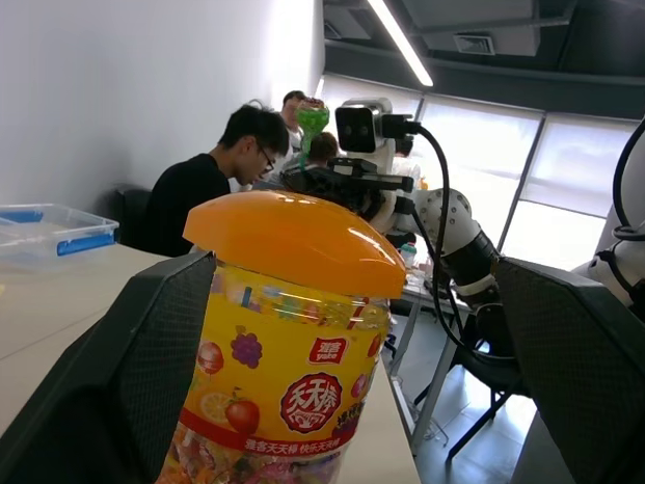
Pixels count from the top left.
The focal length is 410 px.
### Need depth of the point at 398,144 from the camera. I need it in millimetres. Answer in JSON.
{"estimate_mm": 397}

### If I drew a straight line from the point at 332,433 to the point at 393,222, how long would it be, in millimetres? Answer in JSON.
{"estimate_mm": 246}

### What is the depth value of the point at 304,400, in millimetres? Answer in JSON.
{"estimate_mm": 180}

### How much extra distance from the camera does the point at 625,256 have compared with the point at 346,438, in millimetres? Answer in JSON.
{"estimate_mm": 150}

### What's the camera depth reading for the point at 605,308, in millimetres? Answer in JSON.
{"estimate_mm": 67}

